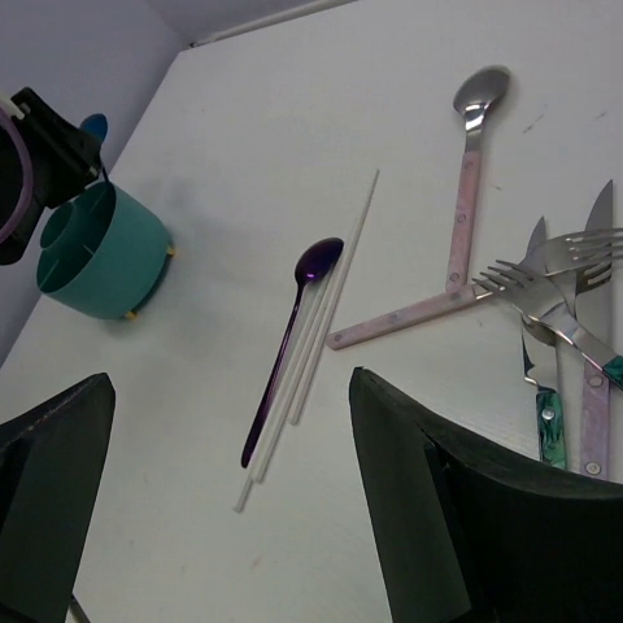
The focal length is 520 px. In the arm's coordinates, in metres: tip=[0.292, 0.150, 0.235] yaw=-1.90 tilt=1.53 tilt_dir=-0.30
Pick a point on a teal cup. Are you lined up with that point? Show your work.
Teal cup: pixel (105, 252)
Going straight down, the gripper lands at: (476, 529)
Gap right in the image: about -0.265 m
Gap up in the image: about 0.294 m
Image right, in the arm's axes = (cos(yaw), sin(yaw)) = (cos(-1.90), sin(-1.90)) = (-0.323, -0.946)
Image up, in the arm's axes = (-sin(yaw), cos(yaw)) = (0.946, -0.323)
Move = gap right * image right + gap up * image up = -0.265 * (-0.323, -0.946) + 0.294 * (0.946, -0.323) = (0.364, 0.156) m
Target = tip + move = (0.292, 0.150) + (0.364, 0.156) = (0.656, 0.306) m
Distance to move = sqrt(0.364^2 + 0.156^2) = 0.396 m
Lined up (within 0.02 m)? 0.396 >= 0.02, so no
